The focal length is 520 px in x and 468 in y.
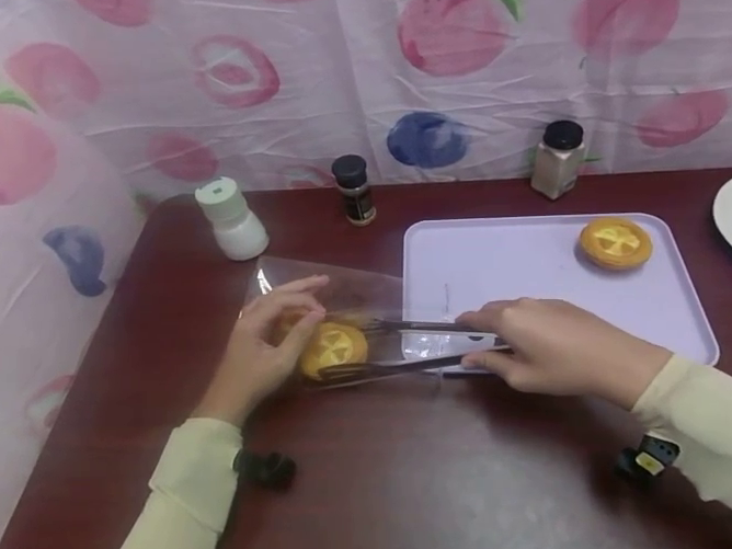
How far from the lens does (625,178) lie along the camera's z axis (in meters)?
0.66

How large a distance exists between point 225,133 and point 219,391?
34.4cm

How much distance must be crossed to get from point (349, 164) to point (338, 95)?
0.285 feet

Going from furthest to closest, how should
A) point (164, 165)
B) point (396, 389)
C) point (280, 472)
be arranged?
point (164, 165), point (396, 389), point (280, 472)

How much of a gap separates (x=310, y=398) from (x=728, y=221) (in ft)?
1.66

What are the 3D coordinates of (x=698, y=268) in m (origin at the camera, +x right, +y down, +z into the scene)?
(0.354, -0.007, 0.552)

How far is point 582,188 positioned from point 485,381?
323mm

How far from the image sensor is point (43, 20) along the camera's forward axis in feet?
1.74

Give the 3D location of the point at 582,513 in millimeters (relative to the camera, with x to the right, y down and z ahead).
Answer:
(180, 220, 449)

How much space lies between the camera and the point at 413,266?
2.009 feet

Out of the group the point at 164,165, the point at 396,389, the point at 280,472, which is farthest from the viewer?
the point at 164,165

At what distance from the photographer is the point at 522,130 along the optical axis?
60.9 centimetres

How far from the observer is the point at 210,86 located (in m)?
0.57

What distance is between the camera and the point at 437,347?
21.23 inches

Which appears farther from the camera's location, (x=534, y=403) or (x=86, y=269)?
(x=86, y=269)

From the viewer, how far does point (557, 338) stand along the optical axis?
0.39m

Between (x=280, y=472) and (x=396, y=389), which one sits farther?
(x=396, y=389)

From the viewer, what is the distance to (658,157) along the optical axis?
63.6cm

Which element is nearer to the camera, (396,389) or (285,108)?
(396,389)

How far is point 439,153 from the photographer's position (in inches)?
25.41

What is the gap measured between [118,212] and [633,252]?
2.050ft

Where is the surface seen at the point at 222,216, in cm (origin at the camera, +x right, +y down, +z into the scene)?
(-16.4, -7.4, 59.7)

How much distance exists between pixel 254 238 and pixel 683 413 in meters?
0.47
